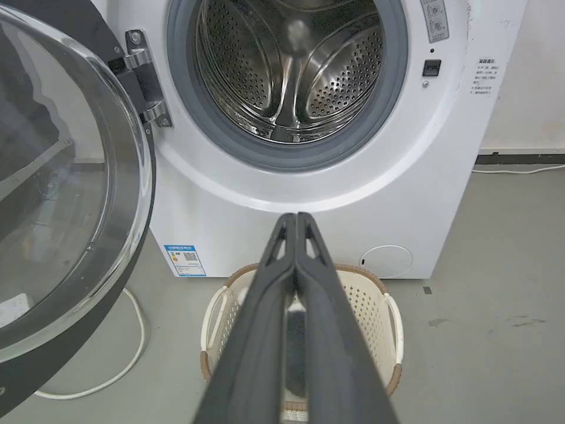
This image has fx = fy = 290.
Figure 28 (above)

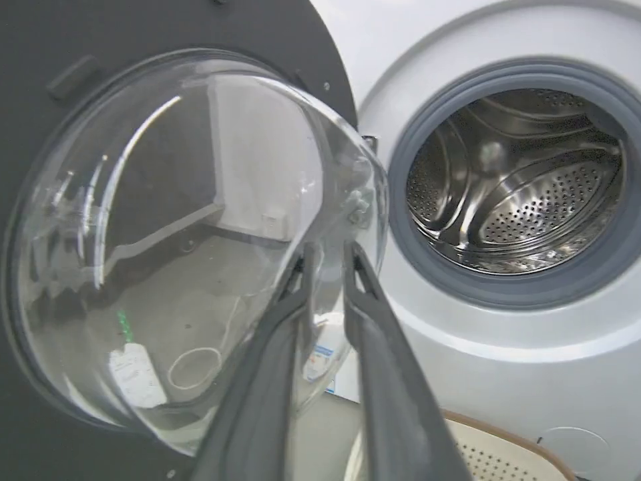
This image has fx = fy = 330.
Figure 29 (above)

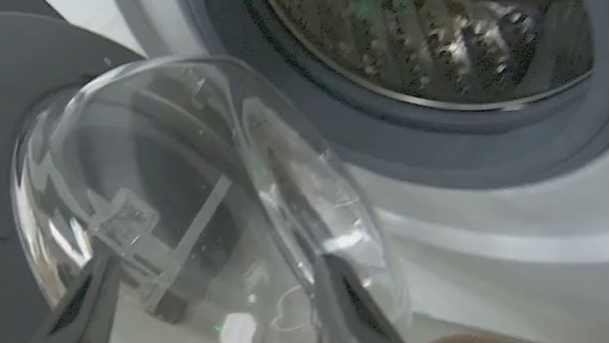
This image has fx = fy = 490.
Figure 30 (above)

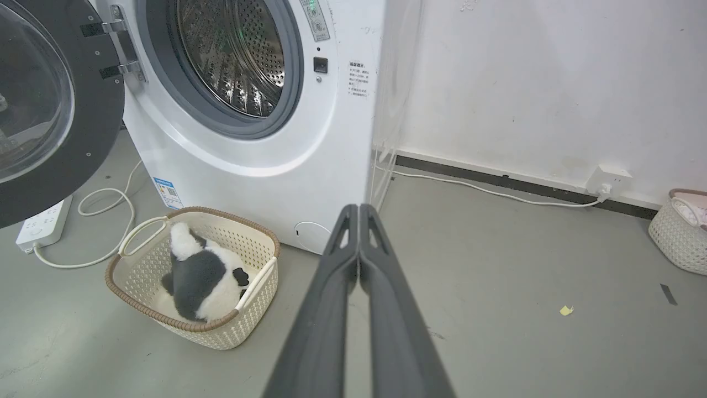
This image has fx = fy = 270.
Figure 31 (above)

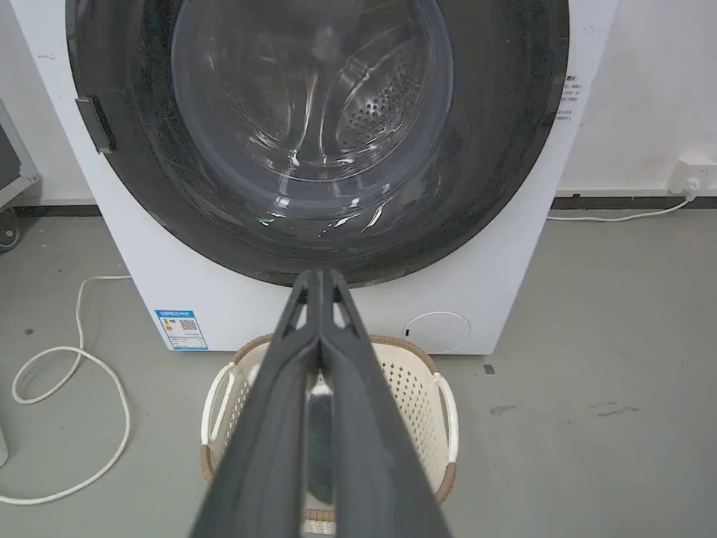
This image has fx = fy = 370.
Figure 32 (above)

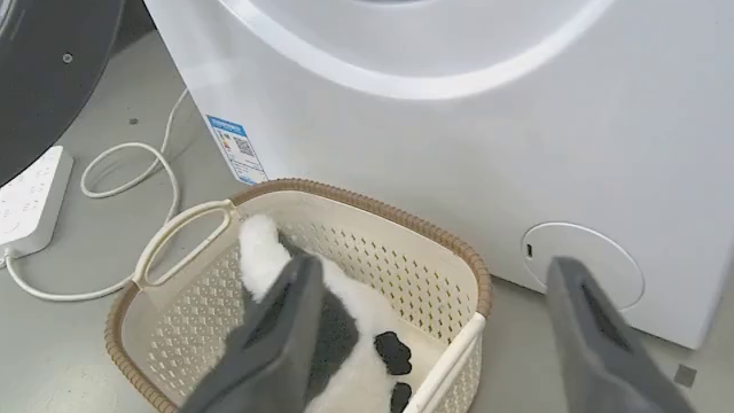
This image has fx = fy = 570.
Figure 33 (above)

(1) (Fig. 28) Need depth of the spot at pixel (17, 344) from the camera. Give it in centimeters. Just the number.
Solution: 23.8
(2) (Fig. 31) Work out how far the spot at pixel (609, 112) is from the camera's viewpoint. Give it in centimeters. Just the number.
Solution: 74.7
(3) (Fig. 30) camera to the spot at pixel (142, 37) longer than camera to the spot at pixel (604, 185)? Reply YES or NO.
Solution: YES
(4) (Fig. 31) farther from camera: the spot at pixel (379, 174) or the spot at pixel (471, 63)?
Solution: spot at pixel (471, 63)
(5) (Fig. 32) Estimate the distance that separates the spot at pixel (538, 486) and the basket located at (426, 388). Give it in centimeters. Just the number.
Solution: 22.2
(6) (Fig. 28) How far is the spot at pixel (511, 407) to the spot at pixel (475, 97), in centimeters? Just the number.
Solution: 52.1
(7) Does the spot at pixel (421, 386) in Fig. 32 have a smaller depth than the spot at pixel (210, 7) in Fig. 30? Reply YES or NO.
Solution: NO
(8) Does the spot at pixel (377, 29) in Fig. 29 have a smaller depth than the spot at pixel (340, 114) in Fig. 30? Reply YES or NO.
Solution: YES
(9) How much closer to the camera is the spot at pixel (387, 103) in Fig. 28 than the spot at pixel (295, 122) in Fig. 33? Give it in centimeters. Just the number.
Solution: 19.7
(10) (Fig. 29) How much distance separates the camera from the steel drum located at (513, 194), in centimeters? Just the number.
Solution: 70.8
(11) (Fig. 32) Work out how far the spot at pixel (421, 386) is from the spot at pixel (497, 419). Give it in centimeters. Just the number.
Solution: 18.4
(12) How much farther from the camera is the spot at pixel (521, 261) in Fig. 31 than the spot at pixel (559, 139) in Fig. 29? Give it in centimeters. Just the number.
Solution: 10.8
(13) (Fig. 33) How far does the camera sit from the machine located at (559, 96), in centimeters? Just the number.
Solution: 38.3
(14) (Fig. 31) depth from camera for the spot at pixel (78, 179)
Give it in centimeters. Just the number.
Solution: 50.9
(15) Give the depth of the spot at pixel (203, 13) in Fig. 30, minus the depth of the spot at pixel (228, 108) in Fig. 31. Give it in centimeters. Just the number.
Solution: -14.7
